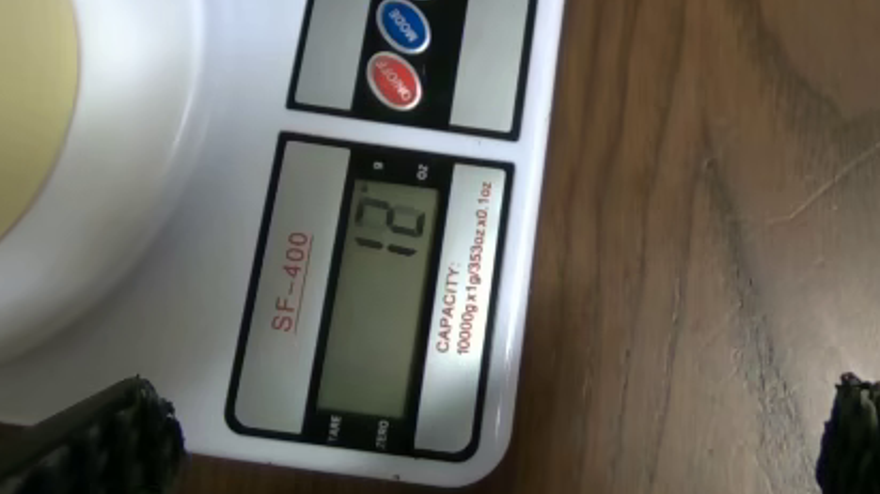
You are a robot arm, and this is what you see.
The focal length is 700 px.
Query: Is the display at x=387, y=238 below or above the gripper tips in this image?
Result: In the image, the display at x=387, y=238 is above the gripper tips.
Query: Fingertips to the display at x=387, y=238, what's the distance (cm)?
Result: Distance is 7.3 cm.
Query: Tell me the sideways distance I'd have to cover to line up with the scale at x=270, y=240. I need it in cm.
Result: Approximately 5.3 cm left.
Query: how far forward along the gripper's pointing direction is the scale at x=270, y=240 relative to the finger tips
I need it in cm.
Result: It's 6.6 cm.
